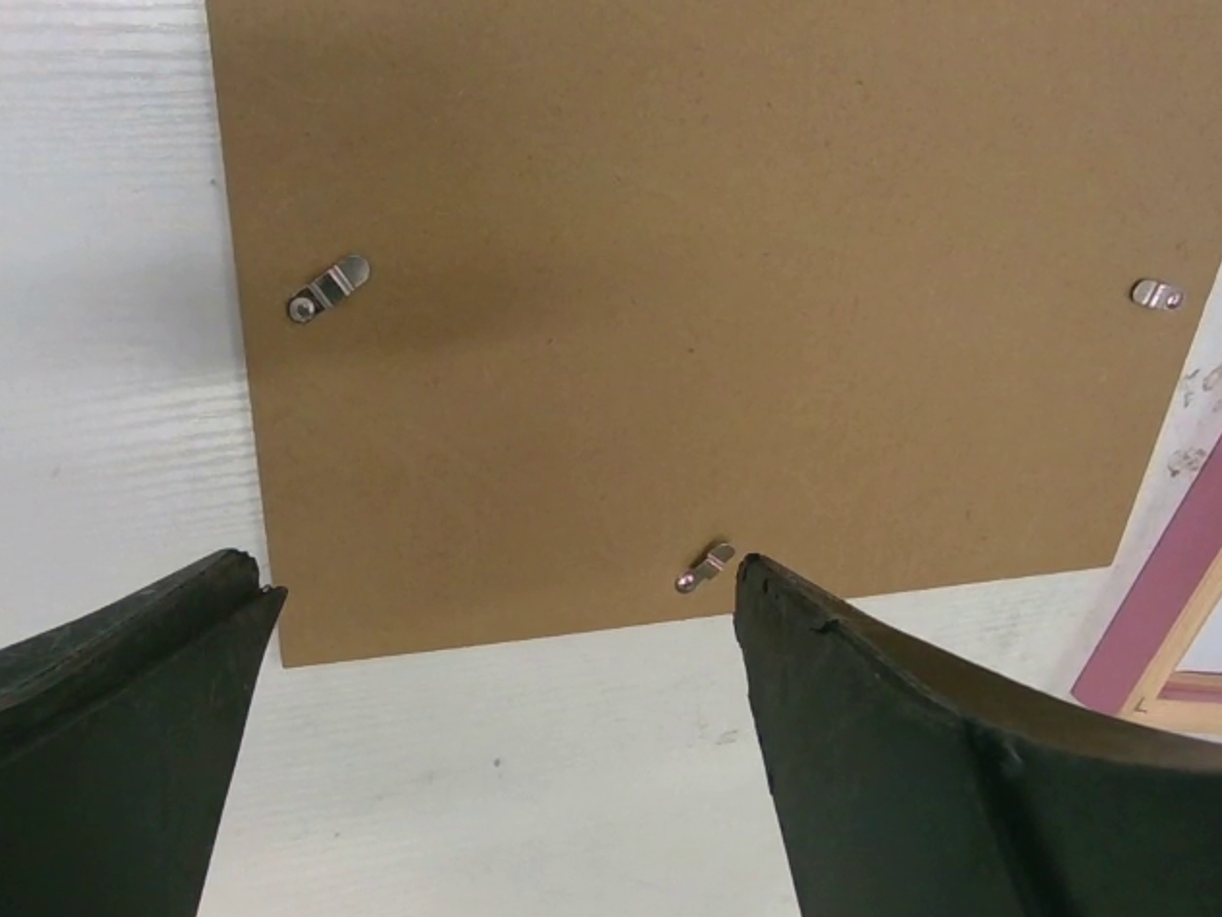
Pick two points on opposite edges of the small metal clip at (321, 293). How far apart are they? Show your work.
Actual span ≈ 2.4 cm
Opposite edges: (290, 317), (366, 261)
Apparent span = √((366 − 290)² + (317 − 261)²) = 94 px
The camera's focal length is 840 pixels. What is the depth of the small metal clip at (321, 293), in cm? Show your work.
Depth = focal length × actual span ÷ apparent span = 840 × 2.4 ÷ 94 = 21.4 cm
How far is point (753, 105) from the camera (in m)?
0.214
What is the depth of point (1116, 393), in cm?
28.1
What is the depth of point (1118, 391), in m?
0.281
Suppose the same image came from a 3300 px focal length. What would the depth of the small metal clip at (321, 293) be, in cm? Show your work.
Depth = focal length × actual span ÷ apparent span = 3300 × 2.4 ÷ 94 = 84.3 cm
